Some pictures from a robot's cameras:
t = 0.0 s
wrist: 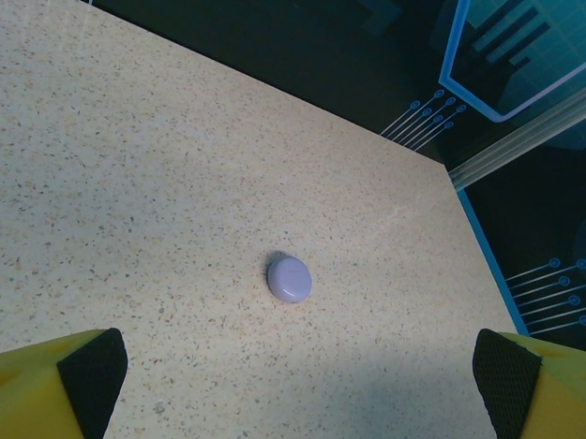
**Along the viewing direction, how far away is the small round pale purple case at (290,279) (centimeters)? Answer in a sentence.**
From where the picture was taken, the small round pale purple case at (290,279) is about 36.7 centimeters away.

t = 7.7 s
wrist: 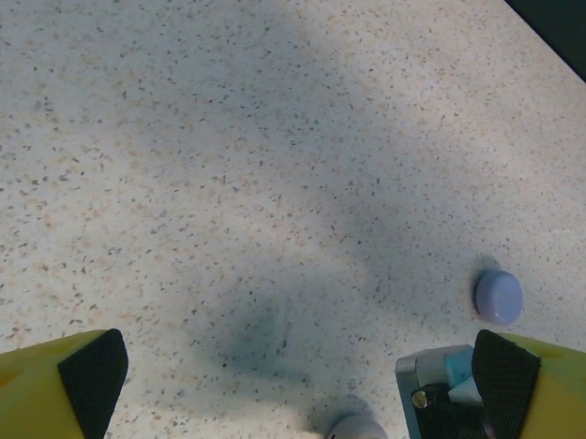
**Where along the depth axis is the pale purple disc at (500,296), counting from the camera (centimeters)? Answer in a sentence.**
In this image, the depth of the pale purple disc at (500,296) is roughly 31.6 centimeters.

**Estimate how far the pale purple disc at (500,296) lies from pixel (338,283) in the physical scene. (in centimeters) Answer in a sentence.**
The distance from pixel (338,283) to the pale purple disc at (500,296) is 15.9 centimeters.

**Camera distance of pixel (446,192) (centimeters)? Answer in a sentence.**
The camera's distance to pixel (446,192) comes out to 32.4 centimeters.

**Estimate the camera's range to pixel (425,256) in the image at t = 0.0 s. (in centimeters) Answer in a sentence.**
The camera depth at pixel (425,256) in the image at t = 0.0 s is 58.6 centimeters.

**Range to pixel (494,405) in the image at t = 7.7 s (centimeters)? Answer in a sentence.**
The camera's distance to pixel (494,405) in the image at t = 7.7 s comes out to 8.6 centimeters.

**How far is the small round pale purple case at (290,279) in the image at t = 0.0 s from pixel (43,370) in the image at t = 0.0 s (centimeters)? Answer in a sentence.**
The segment joining the small round pale purple case at (290,279) in the image at t = 0.0 s and pixel (43,370) in the image at t = 0.0 s has a length of 30.0 centimeters.

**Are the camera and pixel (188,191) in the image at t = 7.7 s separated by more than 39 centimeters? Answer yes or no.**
No.

